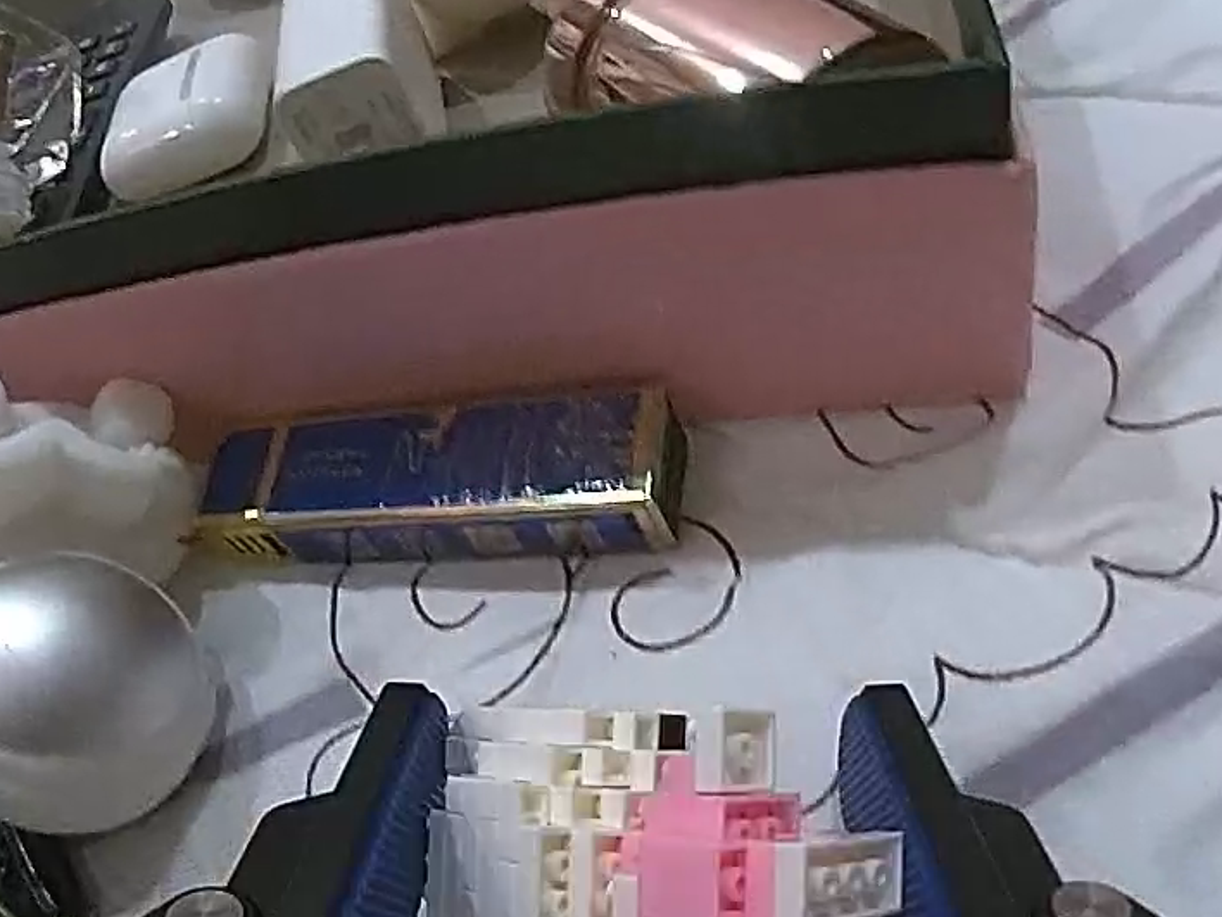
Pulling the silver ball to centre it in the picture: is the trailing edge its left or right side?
left
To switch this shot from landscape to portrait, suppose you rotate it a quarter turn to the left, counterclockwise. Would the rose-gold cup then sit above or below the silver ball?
above
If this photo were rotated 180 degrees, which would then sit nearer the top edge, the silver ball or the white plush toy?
the silver ball
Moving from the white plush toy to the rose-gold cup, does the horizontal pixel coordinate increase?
yes
